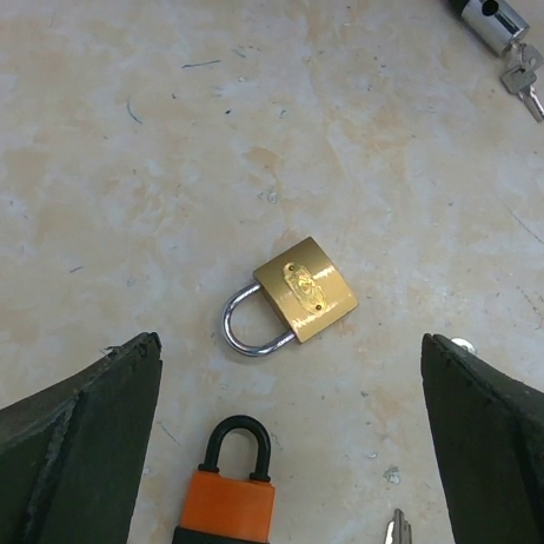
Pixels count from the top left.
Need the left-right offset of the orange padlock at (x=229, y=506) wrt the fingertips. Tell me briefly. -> Probably 2.9 centimetres left.
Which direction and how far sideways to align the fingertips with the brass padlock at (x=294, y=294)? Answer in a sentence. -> It's 0.2 centimetres right.
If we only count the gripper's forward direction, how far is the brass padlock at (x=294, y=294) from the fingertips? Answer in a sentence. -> I'd say 9.1 centimetres.
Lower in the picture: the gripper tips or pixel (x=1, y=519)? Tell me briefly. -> In the picture, pixel (x=1, y=519) appears lower than the gripper tips.
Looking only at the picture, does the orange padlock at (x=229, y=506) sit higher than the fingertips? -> No.
